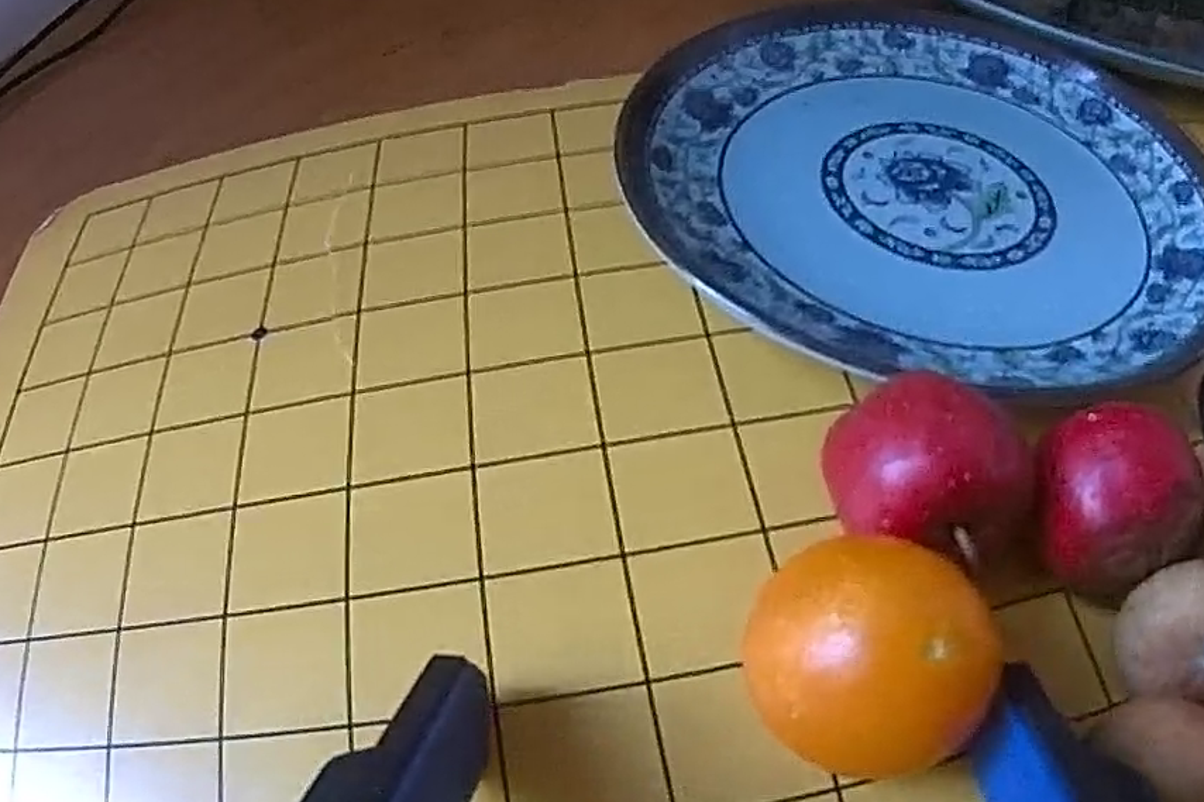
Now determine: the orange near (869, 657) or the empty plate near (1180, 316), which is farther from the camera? Between the orange near (869, 657) and the empty plate near (1180, 316), the one lying at greater depth is the empty plate.
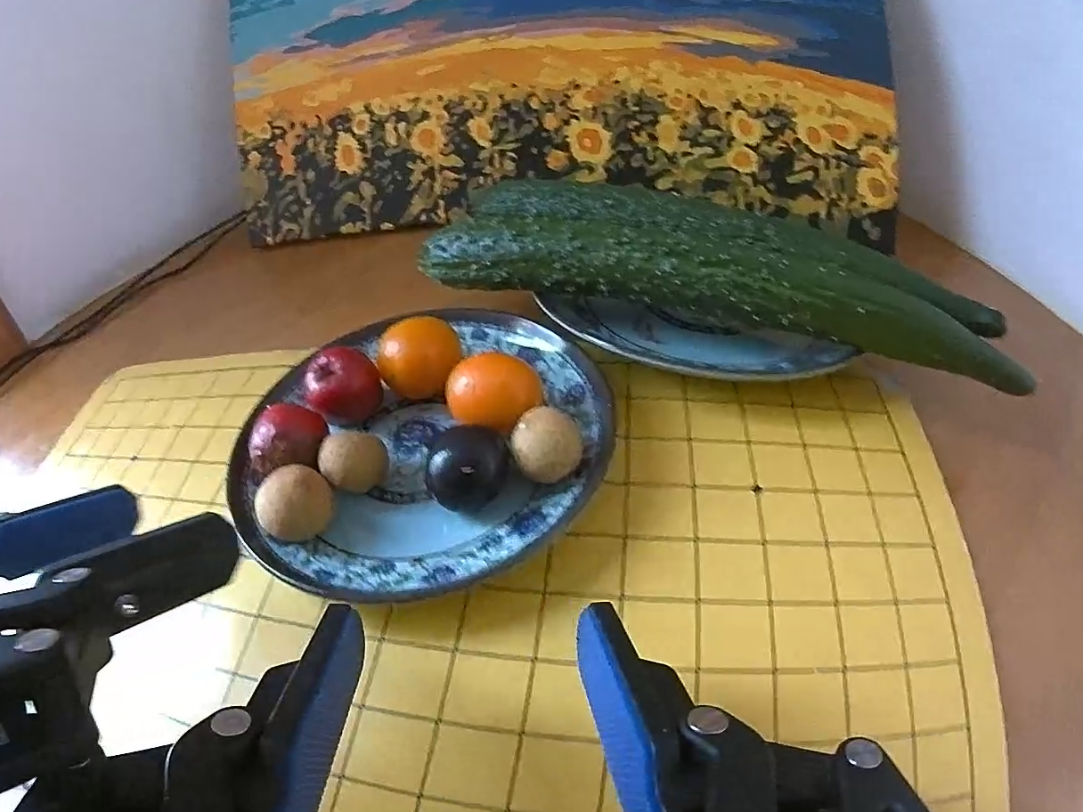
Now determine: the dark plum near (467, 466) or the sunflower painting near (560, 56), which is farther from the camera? Between the dark plum near (467, 466) and the sunflower painting near (560, 56), the one lying at greater depth is the sunflower painting.
